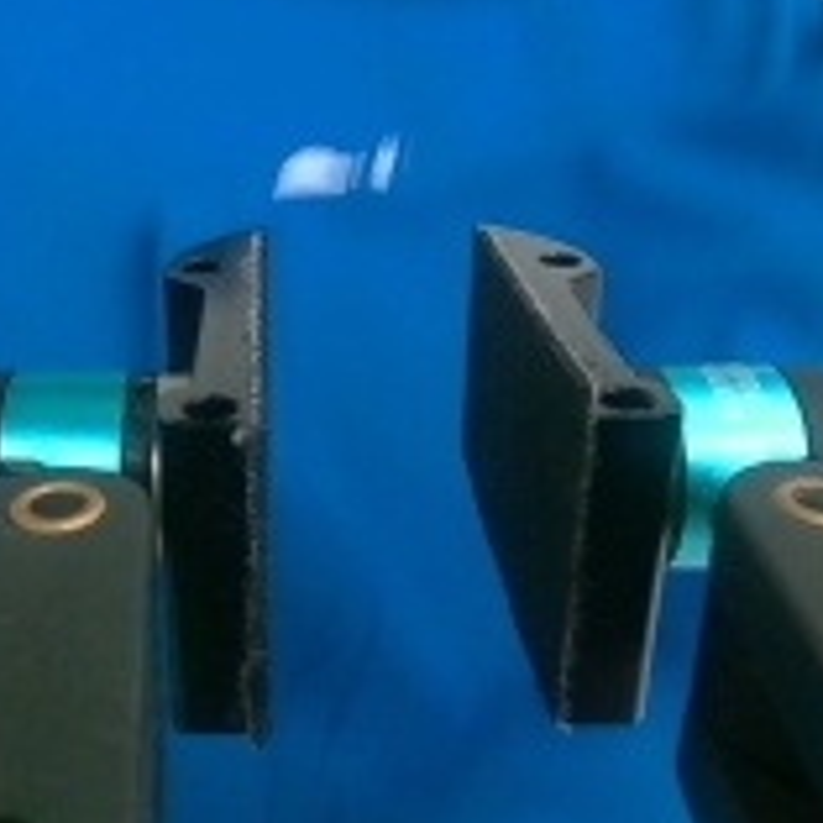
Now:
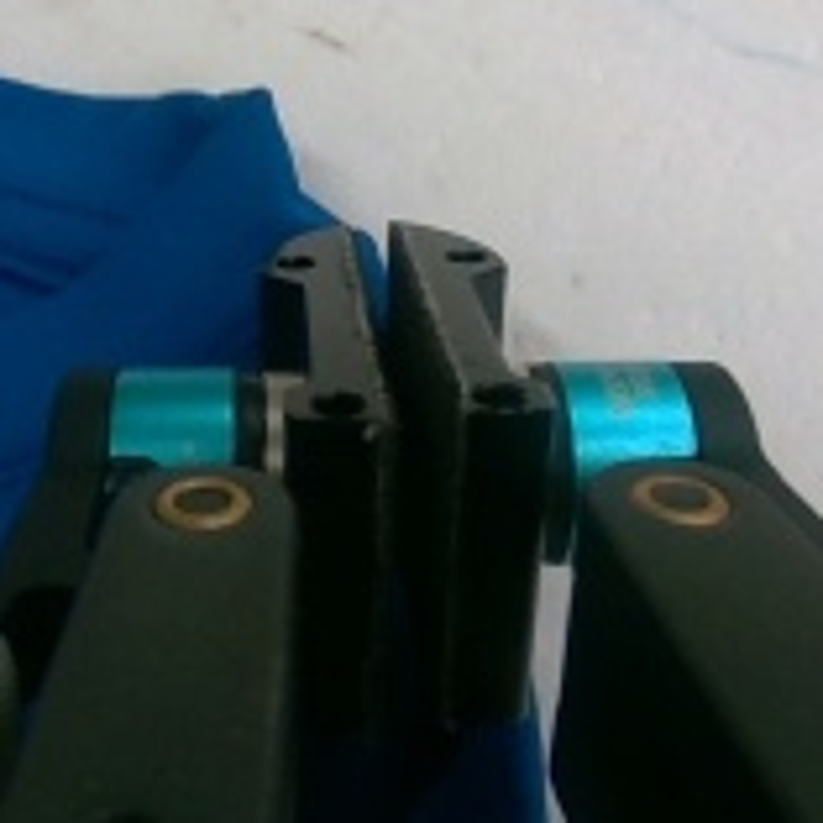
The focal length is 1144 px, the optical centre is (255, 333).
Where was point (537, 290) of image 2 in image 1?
out of view
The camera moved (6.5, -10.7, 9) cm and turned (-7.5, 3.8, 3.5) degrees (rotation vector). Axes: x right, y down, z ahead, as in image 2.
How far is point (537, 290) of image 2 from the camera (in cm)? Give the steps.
Same point in image 1: out of view, so can't triangulate
Depth by eye ≈ 12.0 cm
